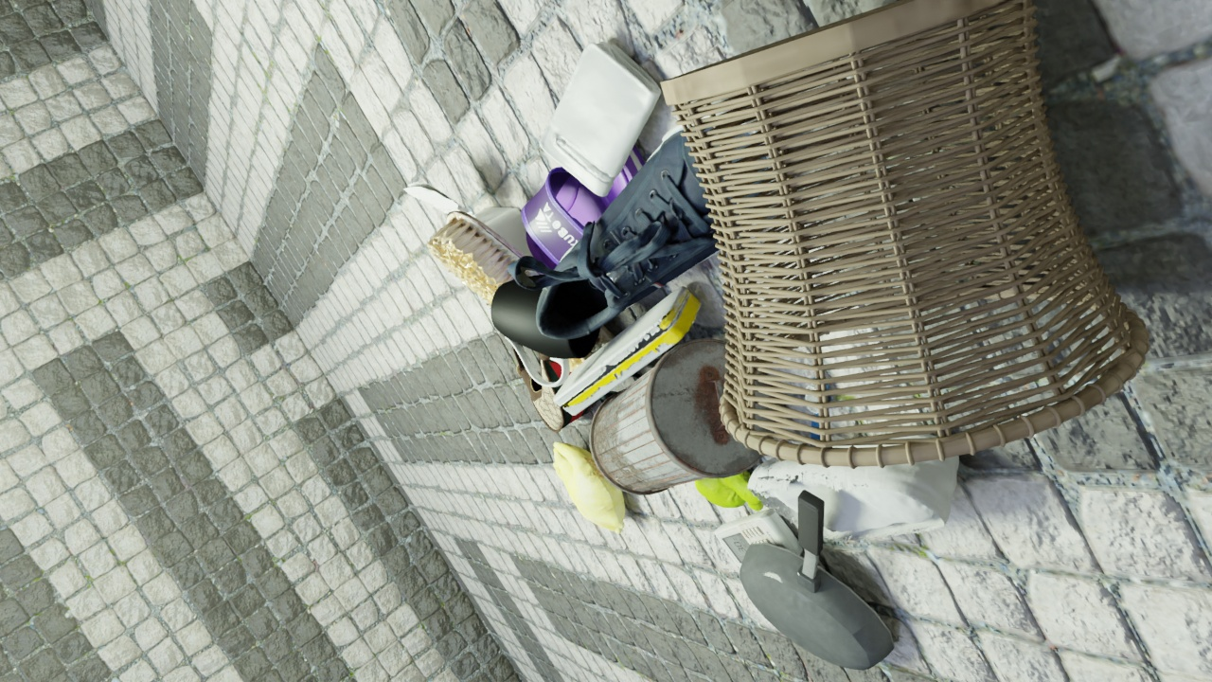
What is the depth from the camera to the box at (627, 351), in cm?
89.2
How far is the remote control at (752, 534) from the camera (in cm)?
99.4
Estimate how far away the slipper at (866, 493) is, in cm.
75.3
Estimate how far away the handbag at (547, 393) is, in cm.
118.9
